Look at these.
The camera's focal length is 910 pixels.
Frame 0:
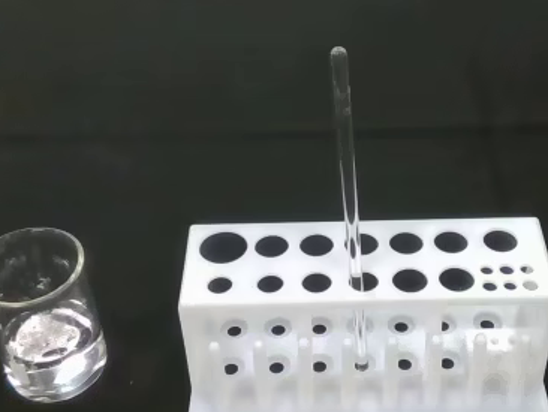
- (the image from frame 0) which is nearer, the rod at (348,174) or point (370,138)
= rod at (348,174)
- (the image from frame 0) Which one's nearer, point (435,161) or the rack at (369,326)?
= rack at (369,326)
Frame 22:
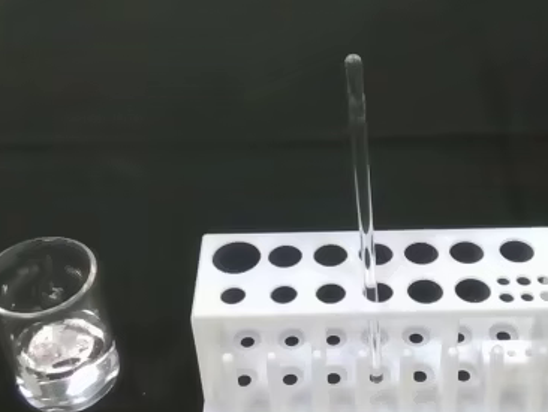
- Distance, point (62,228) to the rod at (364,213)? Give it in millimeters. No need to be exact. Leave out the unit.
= 312
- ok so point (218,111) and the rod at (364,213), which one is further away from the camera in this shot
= point (218,111)
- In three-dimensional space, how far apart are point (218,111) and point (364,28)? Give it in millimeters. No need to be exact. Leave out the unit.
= 194
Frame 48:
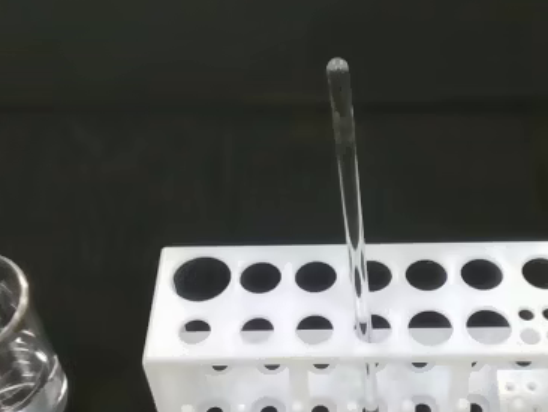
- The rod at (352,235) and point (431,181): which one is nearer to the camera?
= rod at (352,235)
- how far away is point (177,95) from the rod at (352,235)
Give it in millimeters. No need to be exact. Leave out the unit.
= 335
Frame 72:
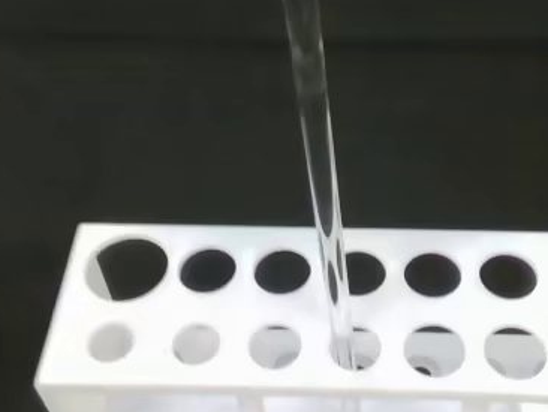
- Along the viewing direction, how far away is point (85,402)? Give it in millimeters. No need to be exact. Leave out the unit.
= 336
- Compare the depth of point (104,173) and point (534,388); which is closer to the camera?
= point (534,388)
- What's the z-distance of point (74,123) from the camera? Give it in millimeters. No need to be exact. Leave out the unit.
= 523
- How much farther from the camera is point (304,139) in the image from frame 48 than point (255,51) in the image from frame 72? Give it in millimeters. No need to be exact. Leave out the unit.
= 109
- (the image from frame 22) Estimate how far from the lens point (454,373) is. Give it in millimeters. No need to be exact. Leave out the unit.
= 542
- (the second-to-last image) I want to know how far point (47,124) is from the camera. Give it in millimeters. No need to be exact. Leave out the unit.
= 690
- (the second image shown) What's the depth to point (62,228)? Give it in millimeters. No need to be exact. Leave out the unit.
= 735
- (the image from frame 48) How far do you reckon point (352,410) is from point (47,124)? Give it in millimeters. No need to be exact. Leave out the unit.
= 360
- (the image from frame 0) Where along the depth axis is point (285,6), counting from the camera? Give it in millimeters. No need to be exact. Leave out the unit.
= 961
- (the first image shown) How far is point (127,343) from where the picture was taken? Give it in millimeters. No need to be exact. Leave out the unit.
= 642
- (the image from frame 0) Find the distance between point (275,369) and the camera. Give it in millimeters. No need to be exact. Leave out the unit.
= 575
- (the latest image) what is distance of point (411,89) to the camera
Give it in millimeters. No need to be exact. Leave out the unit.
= 523
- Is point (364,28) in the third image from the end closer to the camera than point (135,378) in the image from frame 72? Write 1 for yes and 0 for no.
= 0
